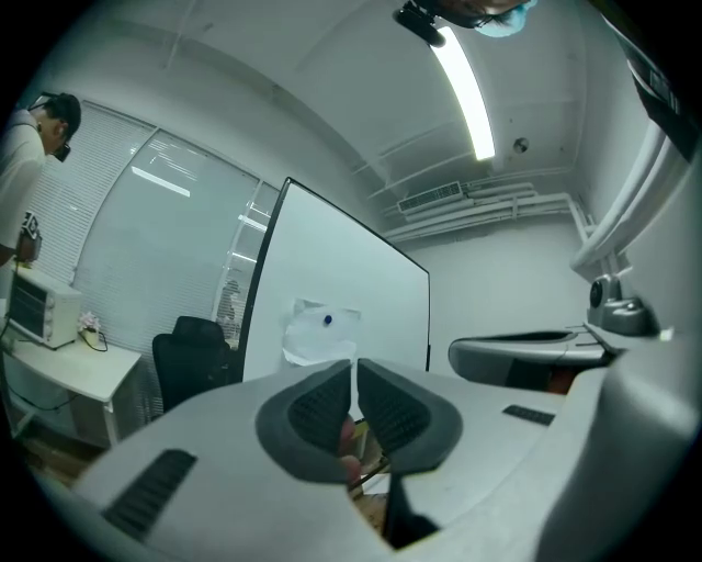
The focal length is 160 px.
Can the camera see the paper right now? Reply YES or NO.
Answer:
YES
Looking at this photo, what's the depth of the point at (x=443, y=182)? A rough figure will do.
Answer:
approx. 190 cm
